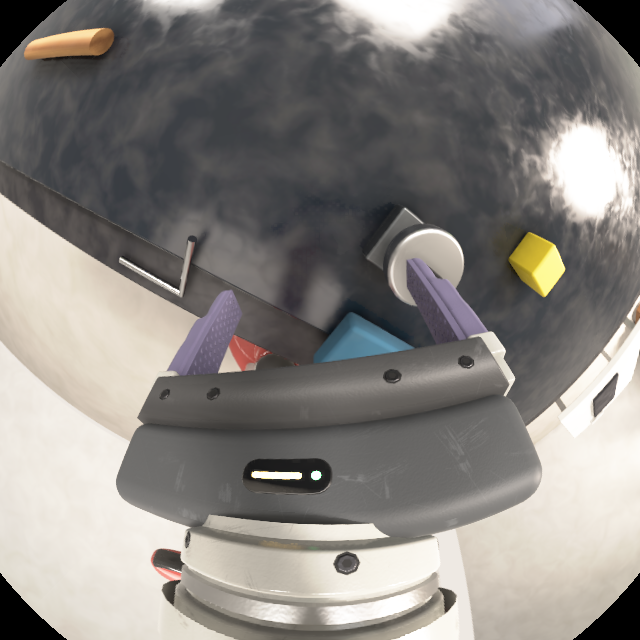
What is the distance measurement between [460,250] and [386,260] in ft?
0.20

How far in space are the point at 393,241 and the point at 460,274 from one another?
0.201 feet

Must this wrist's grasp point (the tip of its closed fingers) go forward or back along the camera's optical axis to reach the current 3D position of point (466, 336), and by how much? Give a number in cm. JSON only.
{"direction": "back", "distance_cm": 7.2}

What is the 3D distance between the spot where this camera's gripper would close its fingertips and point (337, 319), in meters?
0.13

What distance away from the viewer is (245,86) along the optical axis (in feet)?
0.46

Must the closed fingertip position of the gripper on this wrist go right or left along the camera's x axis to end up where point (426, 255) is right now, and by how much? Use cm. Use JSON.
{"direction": "right", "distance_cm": 7.8}

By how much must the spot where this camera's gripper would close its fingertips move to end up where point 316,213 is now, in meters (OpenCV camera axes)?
(-0.002, -0.078, 0.061)

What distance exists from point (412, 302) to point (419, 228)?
0.06 meters

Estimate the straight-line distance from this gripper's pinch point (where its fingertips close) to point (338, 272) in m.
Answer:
0.10

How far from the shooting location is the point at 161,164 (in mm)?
172

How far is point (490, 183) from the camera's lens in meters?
0.19

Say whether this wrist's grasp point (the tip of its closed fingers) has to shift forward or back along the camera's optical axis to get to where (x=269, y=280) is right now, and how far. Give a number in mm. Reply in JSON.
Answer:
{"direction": "forward", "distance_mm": 98}

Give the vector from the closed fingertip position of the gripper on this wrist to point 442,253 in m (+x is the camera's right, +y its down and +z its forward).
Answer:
(0.091, -0.029, 0.010)

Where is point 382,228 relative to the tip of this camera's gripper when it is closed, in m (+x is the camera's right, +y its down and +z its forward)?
(0.058, -0.063, 0.057)

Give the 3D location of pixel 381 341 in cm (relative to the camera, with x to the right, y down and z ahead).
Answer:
(6.6, 2.3, 25.6)

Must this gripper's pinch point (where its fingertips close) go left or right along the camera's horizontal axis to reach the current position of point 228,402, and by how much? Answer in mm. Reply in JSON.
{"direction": "left", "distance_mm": 24}

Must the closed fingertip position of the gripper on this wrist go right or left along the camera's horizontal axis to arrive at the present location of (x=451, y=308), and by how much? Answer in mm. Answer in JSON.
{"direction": "right", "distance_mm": 56}

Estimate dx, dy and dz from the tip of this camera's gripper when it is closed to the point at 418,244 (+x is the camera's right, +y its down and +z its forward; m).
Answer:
(0.070, -0.033, 0.007)

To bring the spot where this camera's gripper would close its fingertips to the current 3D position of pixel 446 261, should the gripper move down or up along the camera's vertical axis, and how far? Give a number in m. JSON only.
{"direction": "up", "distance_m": 0.024}

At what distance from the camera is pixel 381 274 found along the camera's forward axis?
24.8 cm
